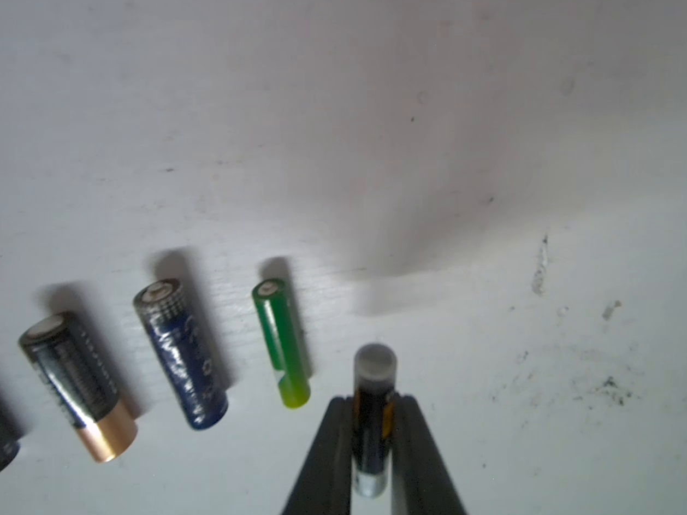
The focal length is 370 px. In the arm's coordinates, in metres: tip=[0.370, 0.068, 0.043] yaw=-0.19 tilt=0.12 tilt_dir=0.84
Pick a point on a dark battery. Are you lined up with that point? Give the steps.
Dark battery: at (373, 413)
Spot straight below the gripper: (368, 415)
Error right in the picture ~ 0.001 m
Error up in the picture ~ 0.009 m
Picture right, in the arm's axes = (cos(yaw), sin(yaw)) = (cos(-0.19), sin(-0.19)) = (0.982, -0.189)
Picture up, in the arm's axes = (-sin(yaw), cos(yaw)) = (0.189, 0.982)
Move = error right * picture right + error up * picture up = 0.001 * (0.982, -0.189) + 0.009 * (0.189, 0.982) = (0.003, 0.009) m
Goal = tip + move = (0.370, 0.068) + (0.003, 0.009) = (0.373, 0.077) m
Distance to move = sqrt(0.003**2 + 0.009**2) = 0.009 m
Lined up (within 0.02 m)? 0.009 < 0.02, so yes
